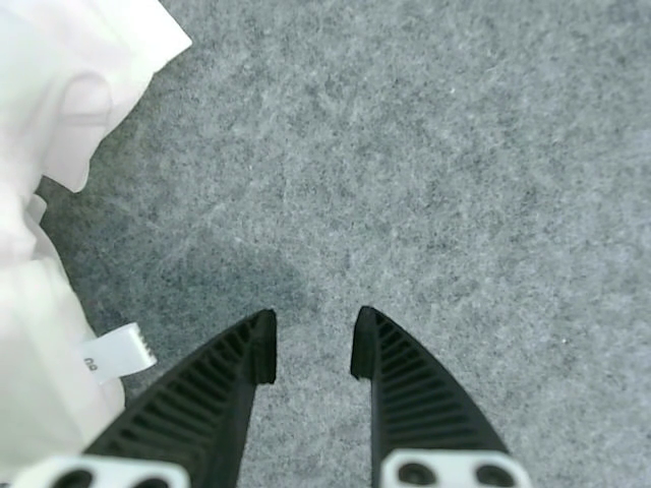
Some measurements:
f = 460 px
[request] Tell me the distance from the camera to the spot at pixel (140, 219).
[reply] 17 centimeters
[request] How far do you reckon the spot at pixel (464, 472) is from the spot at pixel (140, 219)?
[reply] 14 centimeters
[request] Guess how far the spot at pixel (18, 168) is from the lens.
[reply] 13 centimeters
